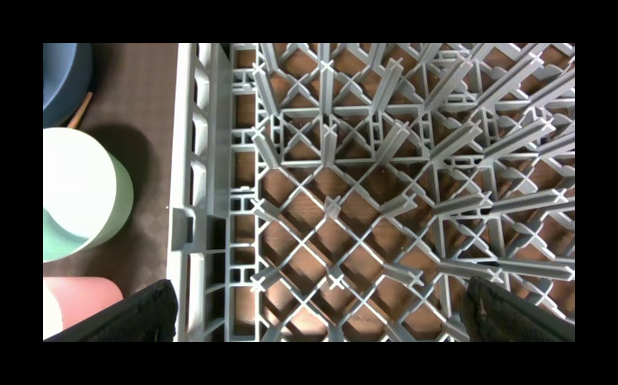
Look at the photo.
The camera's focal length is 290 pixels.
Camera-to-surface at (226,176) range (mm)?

Around 283mm

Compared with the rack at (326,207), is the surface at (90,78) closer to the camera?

No

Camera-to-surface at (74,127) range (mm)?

Around 313mm

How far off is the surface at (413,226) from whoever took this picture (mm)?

Around 286mm

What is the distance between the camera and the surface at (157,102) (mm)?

Around 319mm

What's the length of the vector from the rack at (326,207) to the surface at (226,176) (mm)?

Around 100mm

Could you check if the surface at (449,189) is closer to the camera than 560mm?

Yes

